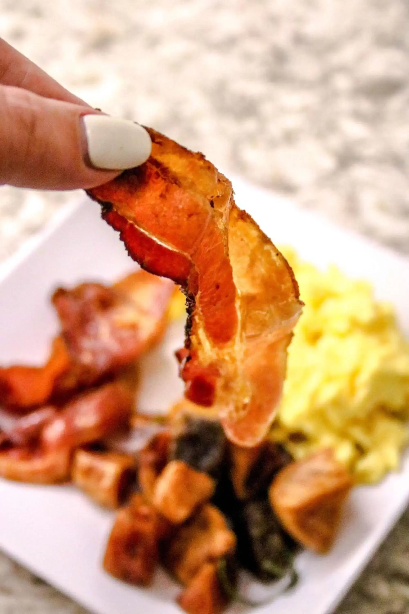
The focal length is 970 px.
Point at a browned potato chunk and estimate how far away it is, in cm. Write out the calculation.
Position in the image: (312, 498)
Edge pixels: (307, 546), (316, 453)
Size in the image = √((316 − 307)² + (546 − 453)²) = 93 px
True size ≈ 2.9 cm
Depth = focal length × true size / size in the image = 970 × 2.9 / 93 = 30.2 cm
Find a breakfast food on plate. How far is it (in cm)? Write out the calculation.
Position in the image: (212, 281)
Edge pixels: (149, 129), (271, 421)
Size in the image = √((271 − 149)² + (421 − 129)²) = 316 px
True size ≈ 7.1 cm
Depth = focal length × true size / size in the image = 970 × 7.1 / 316 = 21.8 cm
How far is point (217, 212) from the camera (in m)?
0.21
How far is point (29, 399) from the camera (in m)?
0.35
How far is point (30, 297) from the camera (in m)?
0.39
